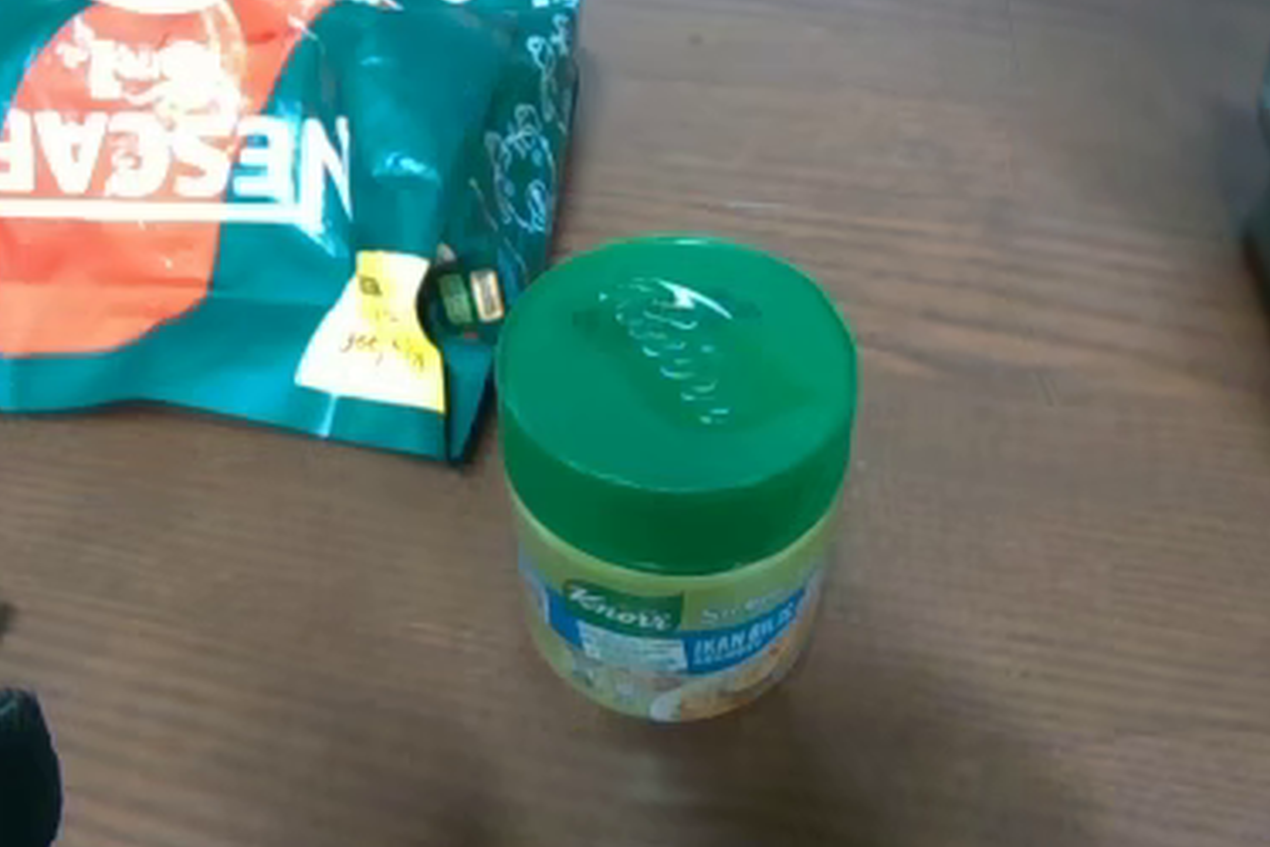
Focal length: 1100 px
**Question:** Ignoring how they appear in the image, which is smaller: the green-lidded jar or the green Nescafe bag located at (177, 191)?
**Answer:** The green-lidded jar.

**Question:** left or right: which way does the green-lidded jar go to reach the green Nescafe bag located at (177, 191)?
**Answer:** Left.

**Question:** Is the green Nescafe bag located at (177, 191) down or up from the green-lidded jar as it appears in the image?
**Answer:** Up.

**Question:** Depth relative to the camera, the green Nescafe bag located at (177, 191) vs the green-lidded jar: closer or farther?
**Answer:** Farther.

